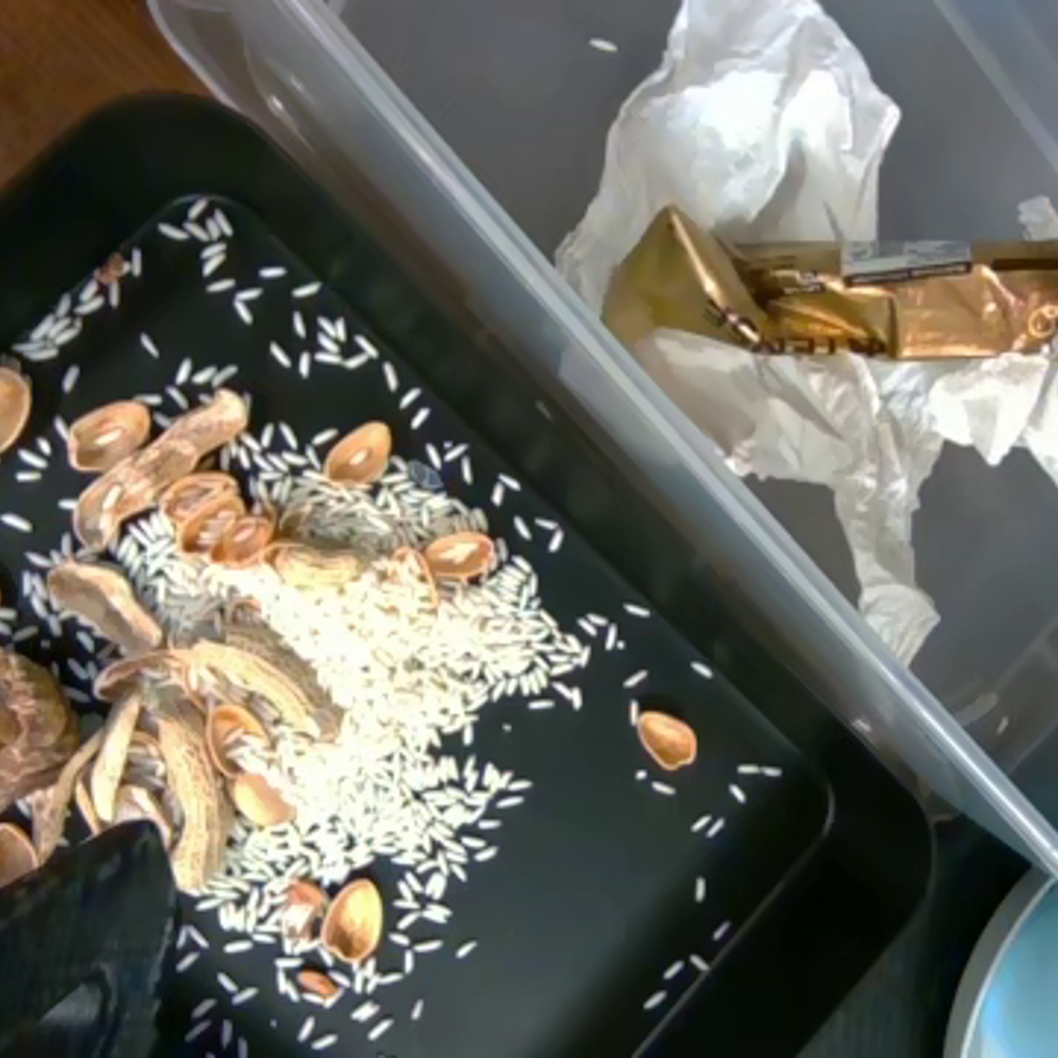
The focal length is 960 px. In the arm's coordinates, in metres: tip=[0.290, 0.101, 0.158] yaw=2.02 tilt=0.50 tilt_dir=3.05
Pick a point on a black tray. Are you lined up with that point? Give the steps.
Black tray: at (580, 912)
Where the gripper would land: (473, 637)
Offset right in the image ≈ 0.030 m
Offset up in the image ≈ -0.080 m
Image right, in the arm's axes = (cos(yaw), sin(yaw)) = (cos(2.02), sin(2.02)) = (-0.434, 0.901)
Image up, in the arm's axes = (-sin(yaw), cos(yaw)) = (-0.901, -0.434)
Move = offset right × image right + offset up × image up = 0.030 × (-0.434, 0.901) + (-0.080) × (-0.901, -0.434) = (0.059, 0.062) m
Target = tip + move = (0.290, 0.101) + (0.059, 0.062) = (0.349, 0.163) m
Distance to move = √(0.059² + 0.062²) = 0.086 m
Lined up (within 0.02 m)? 0.086 ≥ 0.02, so no
